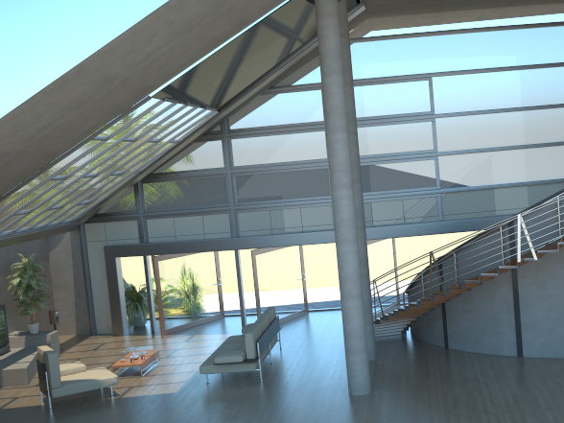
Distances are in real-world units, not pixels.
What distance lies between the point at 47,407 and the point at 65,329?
7.21m

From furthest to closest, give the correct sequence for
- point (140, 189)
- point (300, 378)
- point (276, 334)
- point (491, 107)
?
point (140, 189), point (491, 107), point (276, 334), point (300, 378)

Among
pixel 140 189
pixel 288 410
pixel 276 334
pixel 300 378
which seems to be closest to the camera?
pixel 288 410

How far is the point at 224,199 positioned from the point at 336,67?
7683mm

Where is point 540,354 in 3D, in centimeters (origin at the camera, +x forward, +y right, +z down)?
(1522, 473, 262)

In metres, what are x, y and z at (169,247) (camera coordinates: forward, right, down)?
(21.04, -2.73, 0.89)

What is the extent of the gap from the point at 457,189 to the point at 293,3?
762cm

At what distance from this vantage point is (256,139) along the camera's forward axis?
2056 centimetres

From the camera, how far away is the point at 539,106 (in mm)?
19791

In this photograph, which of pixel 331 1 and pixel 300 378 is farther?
pixel 300 378

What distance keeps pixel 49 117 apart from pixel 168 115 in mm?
4453

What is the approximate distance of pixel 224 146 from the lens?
20677 mm

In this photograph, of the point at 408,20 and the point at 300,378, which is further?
the point at 408,20

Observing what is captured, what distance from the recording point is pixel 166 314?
69.6 feet

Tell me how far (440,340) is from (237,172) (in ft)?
21.9

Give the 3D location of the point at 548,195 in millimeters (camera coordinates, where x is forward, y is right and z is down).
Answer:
(19956, 6374, -396)

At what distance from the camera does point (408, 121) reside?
19.9 metres

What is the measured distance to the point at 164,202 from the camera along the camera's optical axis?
21.3 meters

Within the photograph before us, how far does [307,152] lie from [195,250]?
363 cm

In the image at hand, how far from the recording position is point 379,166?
2010 cm

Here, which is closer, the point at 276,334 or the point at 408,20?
the point at 276,334

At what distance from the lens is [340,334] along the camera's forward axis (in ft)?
62.9

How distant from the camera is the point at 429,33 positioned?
19.7 m
